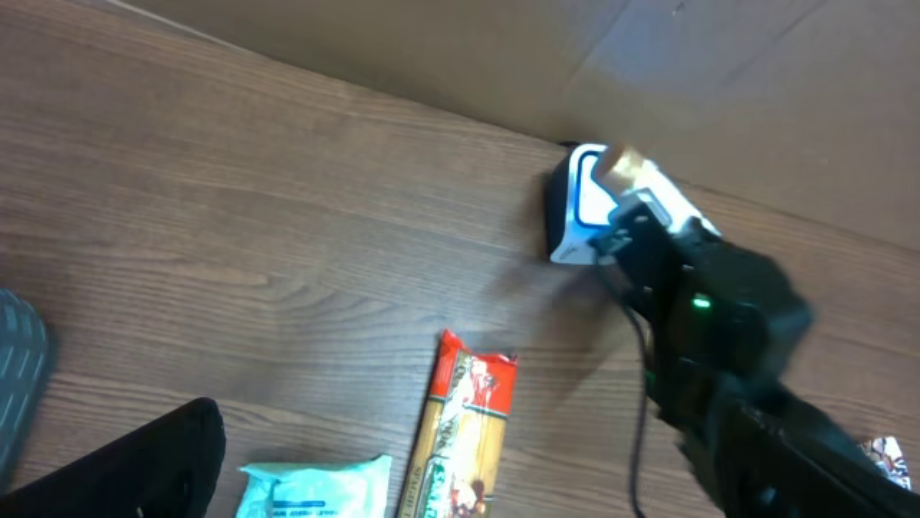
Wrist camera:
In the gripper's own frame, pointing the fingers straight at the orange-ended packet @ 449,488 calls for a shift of 1.3 centimeters left and 30.4 centimeters down.
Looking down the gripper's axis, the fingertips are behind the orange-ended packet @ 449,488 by 22.1 centimeters.
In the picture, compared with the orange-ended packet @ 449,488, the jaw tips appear higher.
